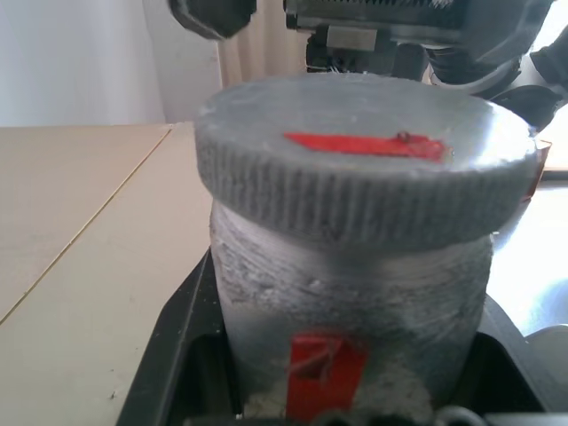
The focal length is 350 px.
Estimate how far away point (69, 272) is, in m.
0.280
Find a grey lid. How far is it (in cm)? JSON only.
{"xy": [397, 203], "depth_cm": 4.8}
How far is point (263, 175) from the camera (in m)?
0.050
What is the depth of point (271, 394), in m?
0.061
